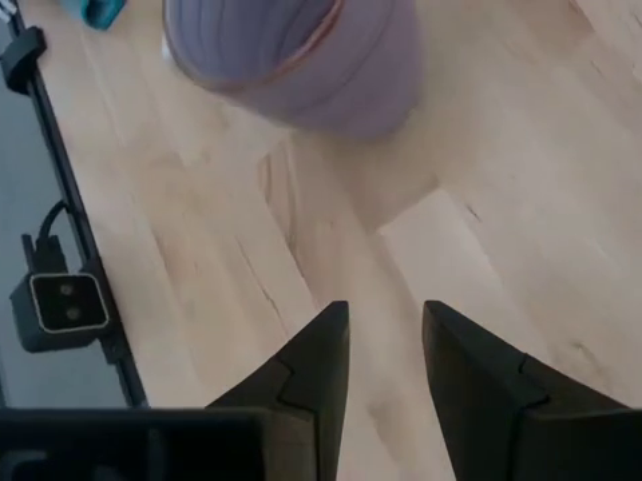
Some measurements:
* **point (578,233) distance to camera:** 18 cm
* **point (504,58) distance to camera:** 20 cm
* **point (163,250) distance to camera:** 30 cm
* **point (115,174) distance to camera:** 34 cm
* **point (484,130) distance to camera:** 20 cm
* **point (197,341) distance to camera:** 28 cm
